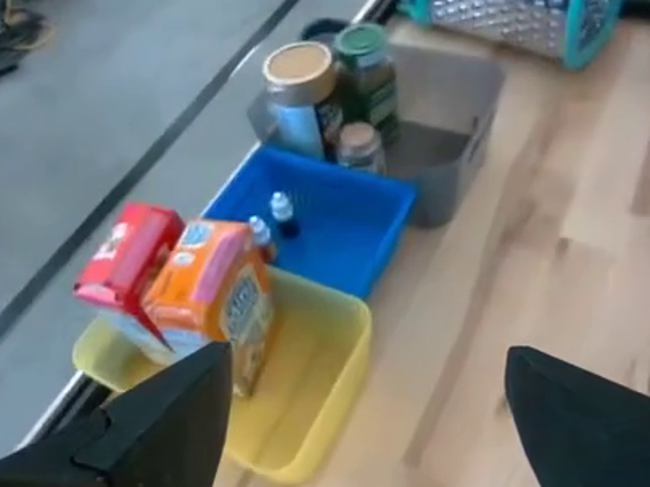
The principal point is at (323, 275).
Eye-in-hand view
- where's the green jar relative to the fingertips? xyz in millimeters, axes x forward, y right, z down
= (326, 27, -196)
